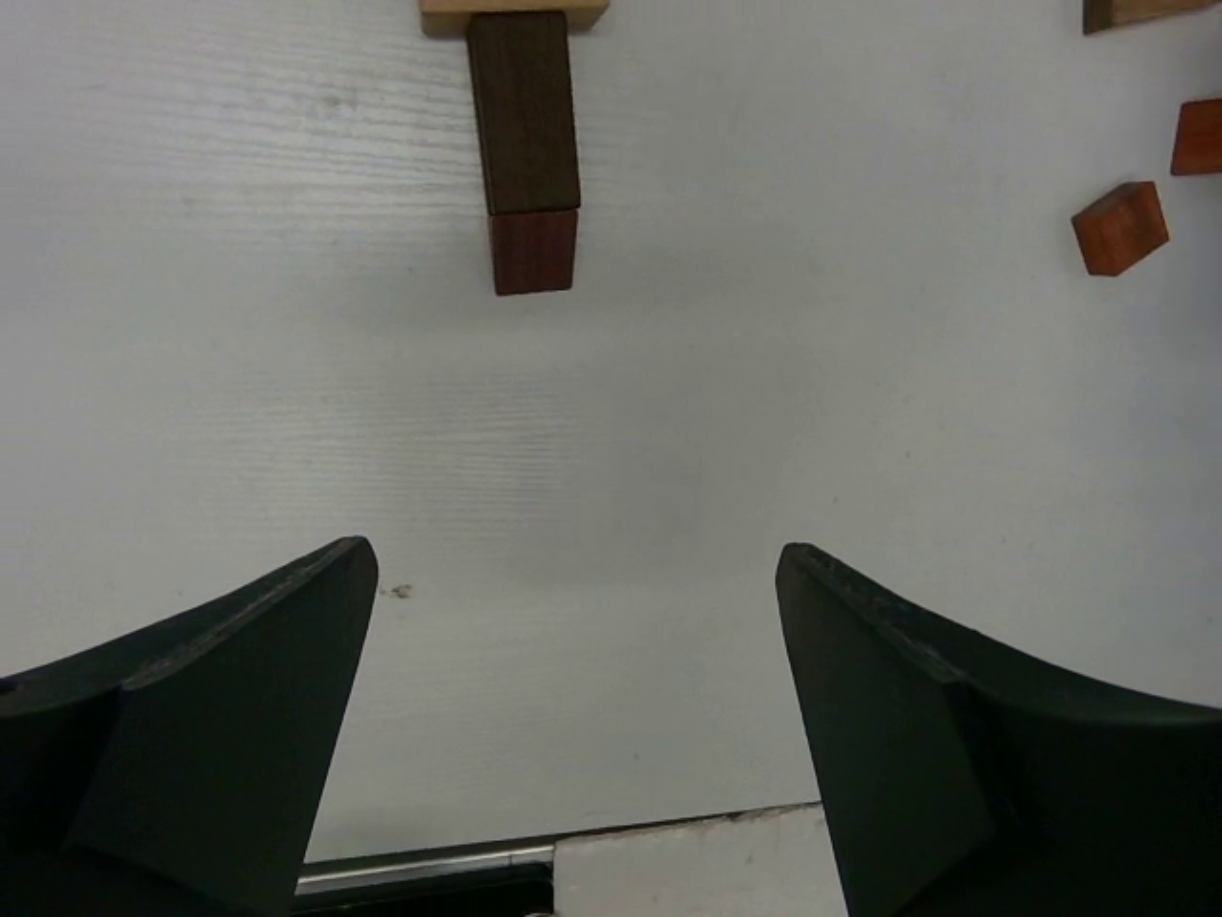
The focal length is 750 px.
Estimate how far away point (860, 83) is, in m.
0.28
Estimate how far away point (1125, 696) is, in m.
0.07
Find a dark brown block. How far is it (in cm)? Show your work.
Location: (520, 48)
Edge pixels: (477, 115), (570, 108)
Size in the image = √((570 − 477)² + (115 − 108)²) = 93 px
Real size ≈ 3.0 cm
Distance = focal length × real size / size in the image = 750 × 3.0 / 93 = 24.2 cm
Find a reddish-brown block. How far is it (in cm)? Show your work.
Location: (1121, 228)
Edge pixels: (1102, 198), (1142, 258)
Size in the image = √((1142 − 1102)² + (258 − 198)²) = 72 px
Real size ≈ 3.2 cm
Distance = focal length × real size / size in the image = 750 × 3.2 / 72 = 33.3 cm
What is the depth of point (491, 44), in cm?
23.0
